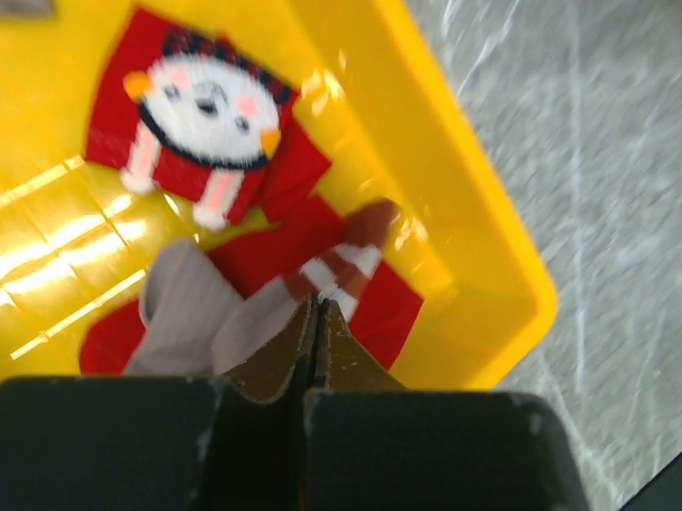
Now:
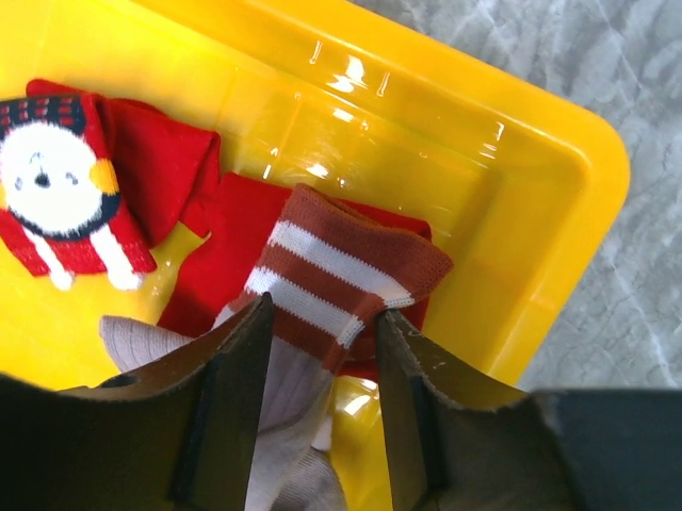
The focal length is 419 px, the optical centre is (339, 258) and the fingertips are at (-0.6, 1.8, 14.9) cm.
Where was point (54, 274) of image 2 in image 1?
[130, 173]
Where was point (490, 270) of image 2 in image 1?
[456, 343]
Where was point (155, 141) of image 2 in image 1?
[294, 142]
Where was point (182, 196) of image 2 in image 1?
[284, 188]
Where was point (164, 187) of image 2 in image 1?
[278, 175]
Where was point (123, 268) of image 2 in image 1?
[218, 209]
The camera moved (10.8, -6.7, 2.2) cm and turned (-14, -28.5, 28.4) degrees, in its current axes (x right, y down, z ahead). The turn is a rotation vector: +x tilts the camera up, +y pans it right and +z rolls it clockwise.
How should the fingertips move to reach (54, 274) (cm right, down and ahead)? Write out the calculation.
Match in image 1: (130, 173)
Lens distortion: small
Corrected for the turn = (130, 173) rotated by (14, 28.5, -28.4) degrees = (304, 136)
Disparity in x = 304 − 54 = 250 px
Pixels from centre = 304 − 339 = -35 px
Depth = (focal length × move right − pixels from centre × move ahead) / disparity = (419 × 10.8 − (-35) × 2.2) / 250 = (4525.2 − (-77)) / 250 = 4602.2 / 250 = 18.4 cm
Right of the camera ≈ -12.7 cm
Down from the camera ≈ 0.7 cm
From the fingertips = (right, down, depth) − fingertips = (-12.7, 0.7, 18.4) − (-0.6, 1.8, 14.9) = (-12.1, -1.1, 3.5) cm
Is that point where the fingertips would close? no
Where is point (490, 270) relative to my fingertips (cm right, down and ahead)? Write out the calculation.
Match in image 1: (456, 343)
Lens distortion: small
Corrected for the turn = (456, 343) rotated by (14, 28.5, -28.4) degrees = (746, 100)
Disparity in x = 746 − 490 = 256 px
Pixels from centre = 746 − 339 = 407 px
Depth = (focal length × move right − pixels from centre × move ahead) / disparity = (419 × 10.8 − 407 × 2.2) / 256 = (4525.2 − 895.4) / 256 = 3629.8 / 256 = 14.2 cm
Right of the camera = (x − centre x) × depth / focal length = (490 − 339) × 14.2 / 419 = 5.1 cm
Down from the camera = (y − centre y) × depth / focal length = (270 − 258) × 14.2 / 419 = 0.4 cm
From the fingertips = (right, down, depth) − fingertips = (5.1, 0.4, 14.2) − (-0.6, 1.8, 14.9) = (5.7, -1.4, -0.7) cm
Is that point where the fingertips would close? no
